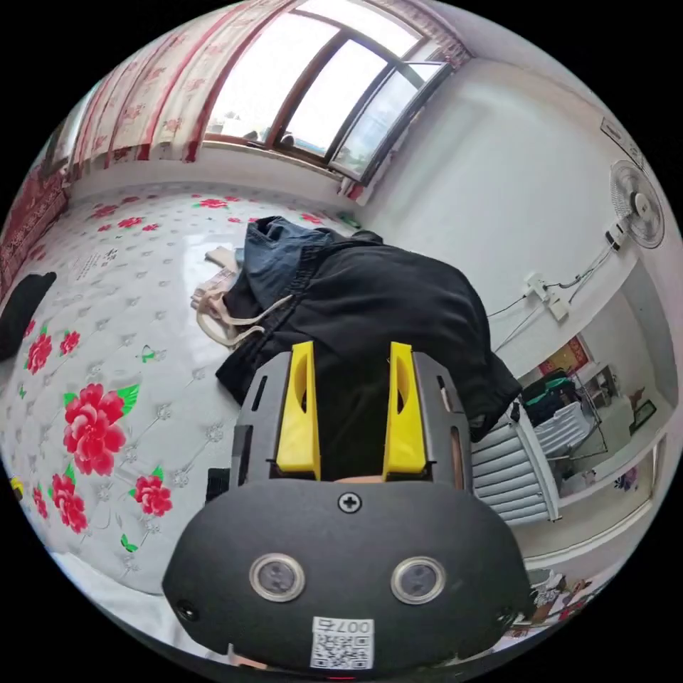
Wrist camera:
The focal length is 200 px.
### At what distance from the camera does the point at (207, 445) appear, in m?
0.318 metres, roughly.

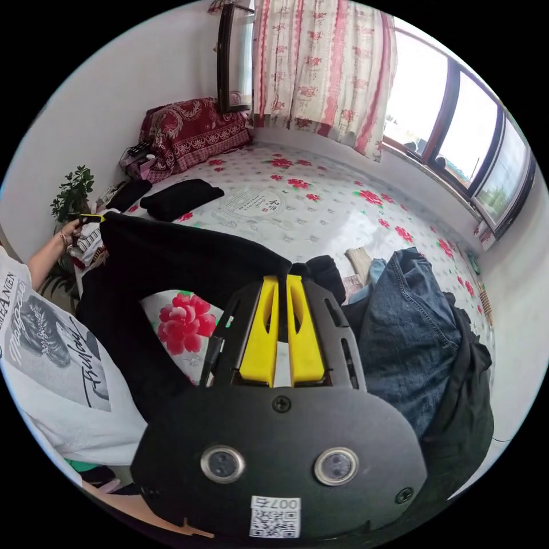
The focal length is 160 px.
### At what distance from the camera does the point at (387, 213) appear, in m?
0.888 metres, roughly.

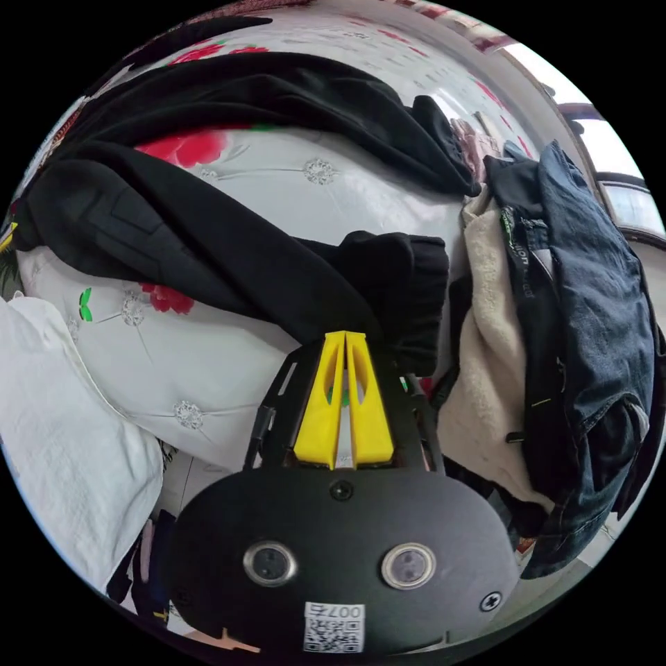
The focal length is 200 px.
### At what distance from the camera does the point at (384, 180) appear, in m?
0.181 metres, roughly.

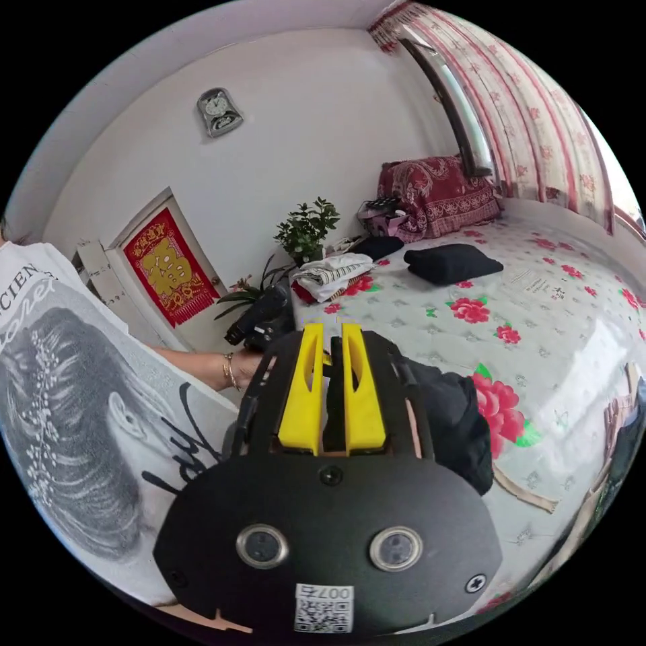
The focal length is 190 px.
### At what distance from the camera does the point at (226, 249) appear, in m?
1.385 metres, roughly.

